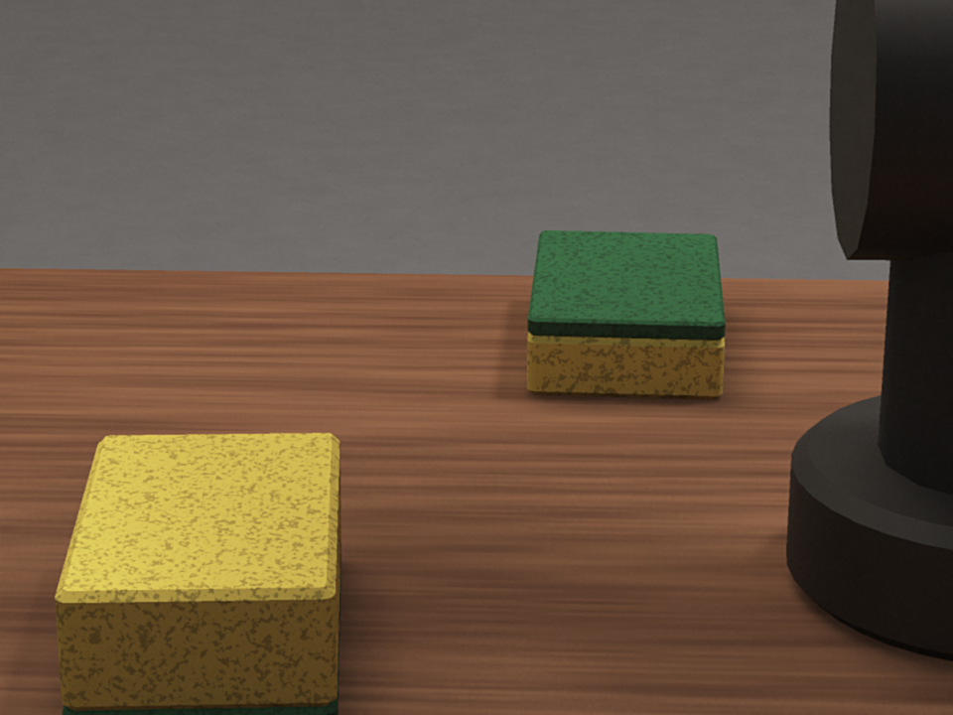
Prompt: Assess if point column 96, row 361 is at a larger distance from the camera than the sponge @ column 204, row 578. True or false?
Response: true

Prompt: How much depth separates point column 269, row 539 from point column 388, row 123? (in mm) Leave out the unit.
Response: 3203

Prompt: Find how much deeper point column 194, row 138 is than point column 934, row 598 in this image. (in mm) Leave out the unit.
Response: 3098

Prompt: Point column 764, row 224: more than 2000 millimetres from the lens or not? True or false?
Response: true

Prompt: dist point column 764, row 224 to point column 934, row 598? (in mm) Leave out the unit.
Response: 2707

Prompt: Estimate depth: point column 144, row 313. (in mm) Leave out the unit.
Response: 811

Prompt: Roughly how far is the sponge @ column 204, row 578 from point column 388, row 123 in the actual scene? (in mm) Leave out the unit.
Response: 3251

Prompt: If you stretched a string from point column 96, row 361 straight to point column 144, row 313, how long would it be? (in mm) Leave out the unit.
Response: 49

